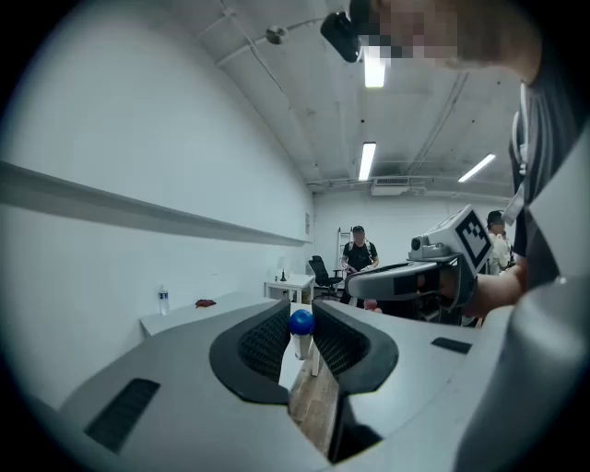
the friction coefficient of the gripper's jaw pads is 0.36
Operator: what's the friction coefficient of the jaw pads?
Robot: 0.36
Operator: Hey, which is nearer the camera, the spot at column 336, row 230 or the marker at column 300, row 322?
Robot: marker at column 300, row 322
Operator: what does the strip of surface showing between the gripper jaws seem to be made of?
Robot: wood, or something wood-look
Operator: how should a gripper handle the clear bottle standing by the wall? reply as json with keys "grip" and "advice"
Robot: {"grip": "gentle, around the middle", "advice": "keep it upright and don't squeeze hard, since it could dent or tip over"}
Operator: Distance between the marker at column 300, row 322 and the spot at column 274, row 239 please
(Unit: feet) A rough figure will do. Just the number.
Robot: 7
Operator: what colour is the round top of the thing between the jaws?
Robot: blue
